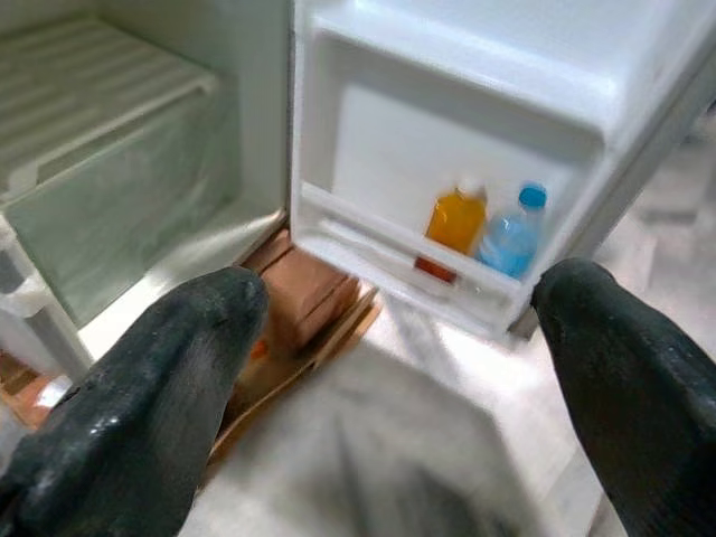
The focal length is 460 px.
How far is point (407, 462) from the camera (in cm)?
82.4
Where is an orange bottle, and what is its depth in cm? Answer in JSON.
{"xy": [459, 218], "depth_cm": 48.8}
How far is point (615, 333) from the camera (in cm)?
7.5
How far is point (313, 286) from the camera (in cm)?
76.1
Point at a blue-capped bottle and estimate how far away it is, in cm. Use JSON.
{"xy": [510, 243], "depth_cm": 46.9}
